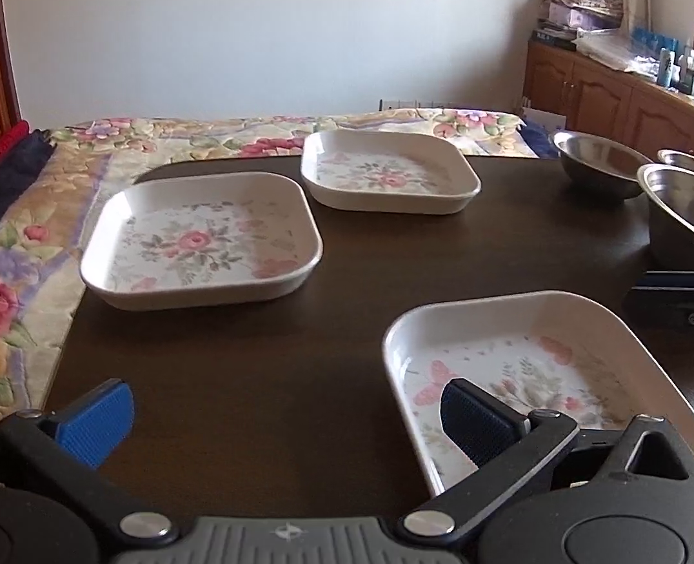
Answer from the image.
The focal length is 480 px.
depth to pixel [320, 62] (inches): 79.1
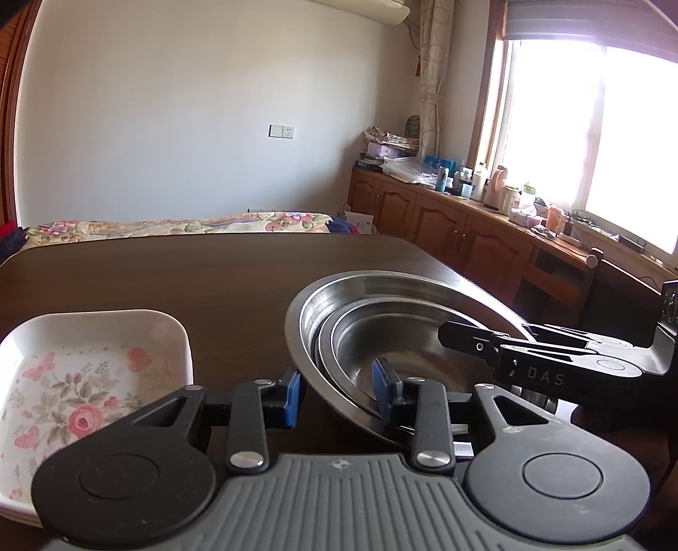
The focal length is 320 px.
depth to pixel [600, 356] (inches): 5.6
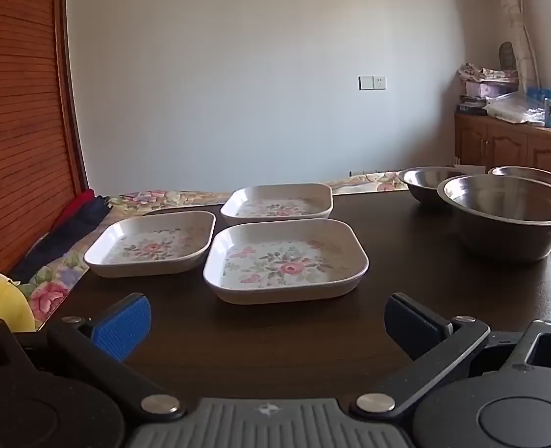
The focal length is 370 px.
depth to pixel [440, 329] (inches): 3.8
